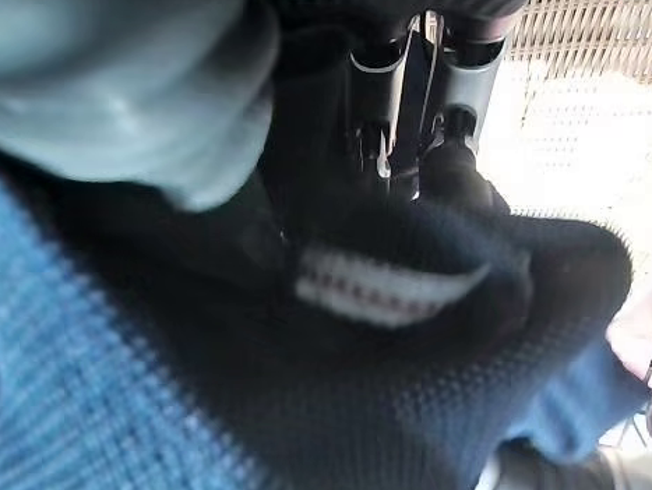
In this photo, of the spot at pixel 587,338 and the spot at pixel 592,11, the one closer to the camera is the spot at pixel 587,338.
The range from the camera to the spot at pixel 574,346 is seven centimetres.
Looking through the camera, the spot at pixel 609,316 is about seven centimetres away.
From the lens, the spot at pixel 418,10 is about eight centimetres away.
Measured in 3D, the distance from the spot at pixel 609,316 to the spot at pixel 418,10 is six centimetres.
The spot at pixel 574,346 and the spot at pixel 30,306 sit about eight centimetres from each other.
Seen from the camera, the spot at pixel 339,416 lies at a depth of seven centimetres.
